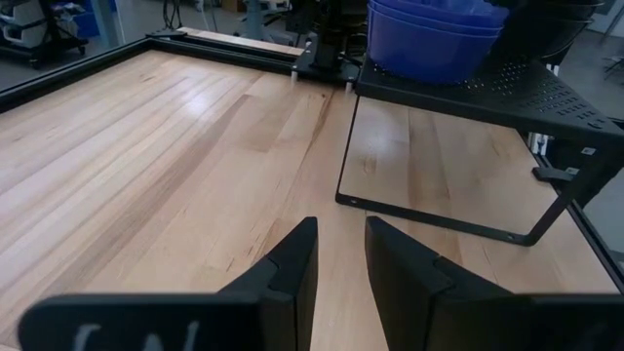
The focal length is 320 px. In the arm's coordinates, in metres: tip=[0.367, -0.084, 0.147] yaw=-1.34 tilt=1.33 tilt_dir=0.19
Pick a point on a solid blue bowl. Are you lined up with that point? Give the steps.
Solid blue bowl: pixel (490, 19)
Spot straight below the gripper: below the picture
Error right in the picture ≈ 0.117 m
Error up in the picture ≈ 0.190 m
Picture right, in the arm's axes = (cos(yaw), sin(yaw)) = (cos(-1.34), sin(-1.34)) = (0.229, -0.973)
Picture up, in the arm's axes = (-sin(yaw), cos(yaw)) = (0.973, 0.229)
Move = error right × picture right + error up × picture up = 0.117 × (0.229, -0.973) + 0.190 × (0.973, 0.229) = (0.212, -0.070) m
Goal = tip + move = (0.367, -0.084) + (0.212, -0.070) = (0.579, -0.154) m
Length of the move = √(0.212² + (-0.070)²) = 0.223 m
Lined up (within 0.02 m)? 0.223 ≥ 0.02, so no
